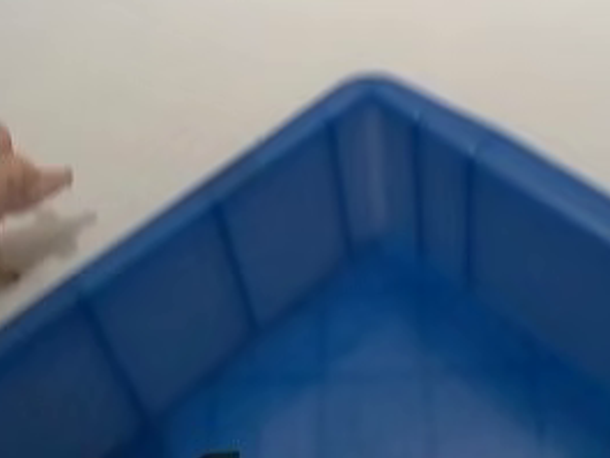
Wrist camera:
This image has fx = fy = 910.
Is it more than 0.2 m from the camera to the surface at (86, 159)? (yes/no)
yes
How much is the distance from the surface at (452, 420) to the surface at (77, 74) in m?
0.256 m
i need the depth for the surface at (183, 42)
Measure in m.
0.450 m
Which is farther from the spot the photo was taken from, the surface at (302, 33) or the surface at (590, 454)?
the surface at (302, 33)
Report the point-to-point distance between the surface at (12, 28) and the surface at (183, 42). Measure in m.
0.091 m
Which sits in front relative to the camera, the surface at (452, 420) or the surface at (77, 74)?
the surface at (452, 420)
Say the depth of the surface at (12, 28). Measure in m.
0.474 m
